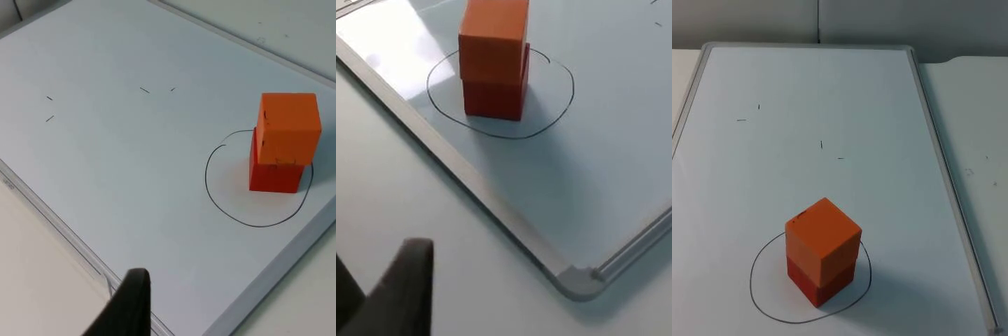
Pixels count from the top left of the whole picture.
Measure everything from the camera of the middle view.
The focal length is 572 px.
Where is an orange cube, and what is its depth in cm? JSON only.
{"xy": [493, 33], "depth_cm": 42.8}
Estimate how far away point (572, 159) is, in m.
0.47
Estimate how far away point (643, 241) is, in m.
0.42
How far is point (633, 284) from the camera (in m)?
0.41
